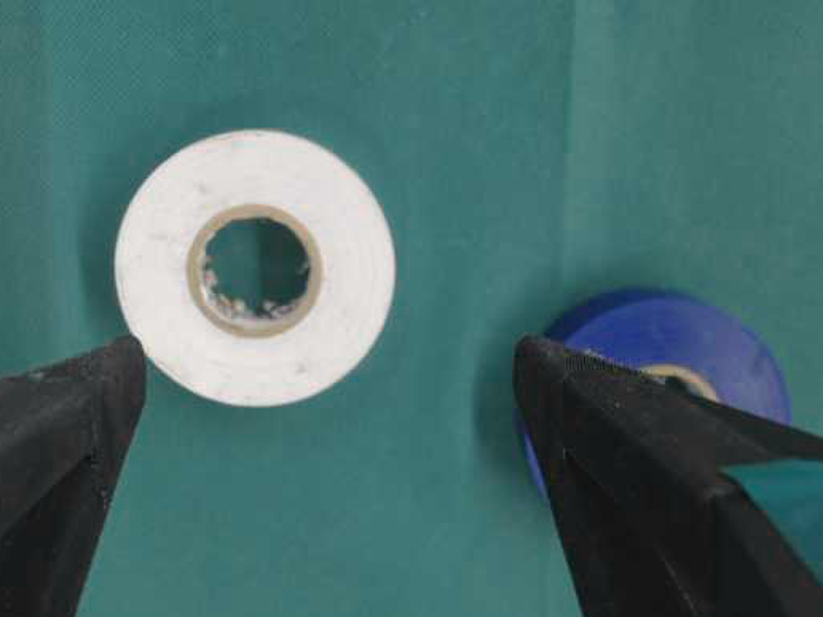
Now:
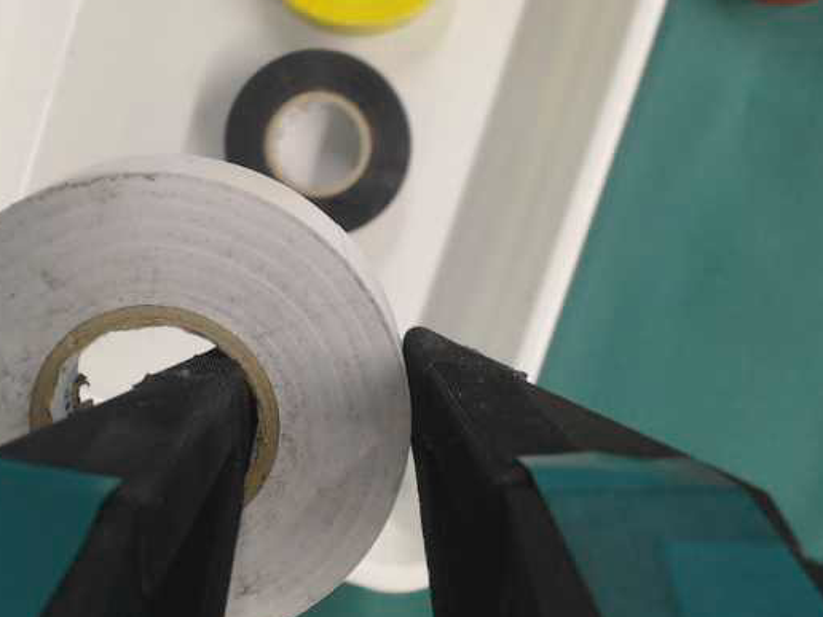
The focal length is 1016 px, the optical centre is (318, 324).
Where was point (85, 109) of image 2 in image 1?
out of view
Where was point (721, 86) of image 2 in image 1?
out of view
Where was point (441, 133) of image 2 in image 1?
out of view
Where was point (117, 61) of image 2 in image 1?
out of view
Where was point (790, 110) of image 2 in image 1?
out of view
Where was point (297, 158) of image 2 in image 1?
out of view
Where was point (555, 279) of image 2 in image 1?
out of view
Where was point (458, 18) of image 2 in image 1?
out of view
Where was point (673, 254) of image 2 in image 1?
[149, 28]
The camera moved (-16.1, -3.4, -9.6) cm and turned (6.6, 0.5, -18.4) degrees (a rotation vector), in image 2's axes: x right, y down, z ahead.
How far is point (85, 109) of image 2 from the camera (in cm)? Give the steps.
Same point in image 1: out of view, so can't triangulate
Depth ≈ 38.2 cm
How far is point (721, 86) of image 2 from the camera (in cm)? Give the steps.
Same point in image 1: out of view, so can't triangulate
Depth ≈ 38.0 cm
